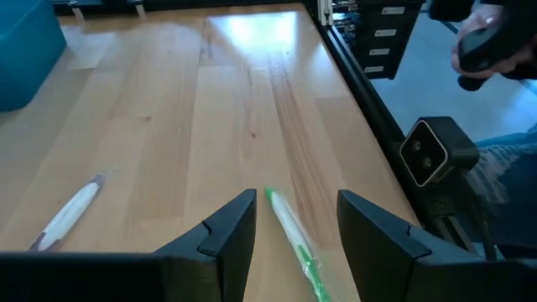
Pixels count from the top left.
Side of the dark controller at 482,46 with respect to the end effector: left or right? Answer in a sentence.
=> The dark controller at 482,46 is positioned to the gripper's right.
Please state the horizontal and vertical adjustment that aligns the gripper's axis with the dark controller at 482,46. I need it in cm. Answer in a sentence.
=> The gripper should go 17.2 cm to the right and 6.3 cm up.
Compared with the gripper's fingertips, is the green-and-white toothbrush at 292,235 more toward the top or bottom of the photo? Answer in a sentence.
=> The green-and-white toothbrush at 292,235 is closer to the bottom edge than the gripper's fingertips.
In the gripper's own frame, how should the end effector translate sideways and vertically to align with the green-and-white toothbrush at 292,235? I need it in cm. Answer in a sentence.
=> The gripper should go 0.5 cm to the right and 7.0 cm down.
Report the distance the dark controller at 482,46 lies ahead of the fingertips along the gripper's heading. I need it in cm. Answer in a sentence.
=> The approach depth from the fingertips to the dark controller at 482,46 is about 15.4 cm.
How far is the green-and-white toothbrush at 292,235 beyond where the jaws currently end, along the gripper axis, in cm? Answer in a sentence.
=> For the fingertips to be even with the green-and-white toothbrush at 292,235, the arm must advance 7.2 cm.
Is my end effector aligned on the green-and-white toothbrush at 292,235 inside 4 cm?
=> no
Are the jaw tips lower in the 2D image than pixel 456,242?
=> No.
